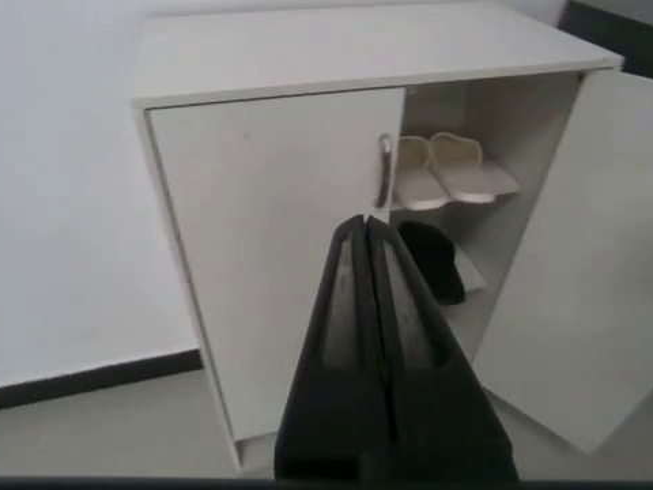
the surface at <121, 208> z-depth:
667 millimetres.
depth to the surface at <169, 176>:
372 millimetres.
range the surface at <302, 236> to the surface at <606, 283>:
378 millimetres.
range to the surface at <136, 208>:
673 millimetres.
